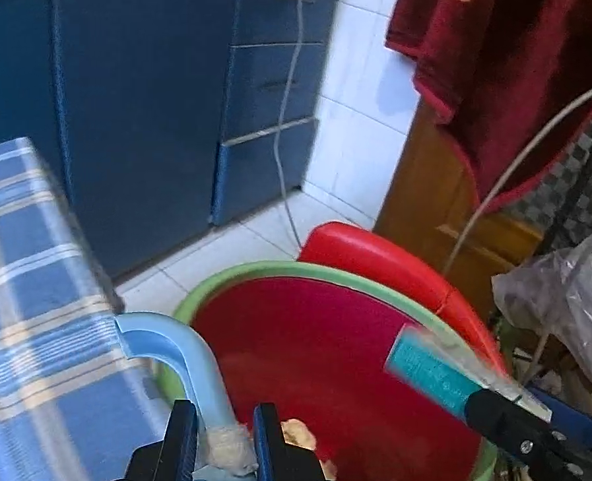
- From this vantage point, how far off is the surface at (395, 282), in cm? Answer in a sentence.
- Measured from the camera, the surface at (395, 282) is 38.9 cm away.
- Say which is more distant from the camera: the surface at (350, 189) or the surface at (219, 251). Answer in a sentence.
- In this photo, of the surface at (350, 189) and the surface at (219, 251), the more distant one is the surface at (350, 189).
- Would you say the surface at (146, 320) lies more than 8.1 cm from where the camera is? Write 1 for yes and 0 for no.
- 1
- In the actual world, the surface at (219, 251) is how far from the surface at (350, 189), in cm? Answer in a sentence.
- In the real scene, the surface at (219, 251) and the surface at (350, 189) are separated by 46.5 cm, point to point.
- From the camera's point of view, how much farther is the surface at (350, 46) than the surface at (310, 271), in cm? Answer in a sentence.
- The extra depth of the surface at (350, 46) over the surface at (310, 271) is 68.1 cm.
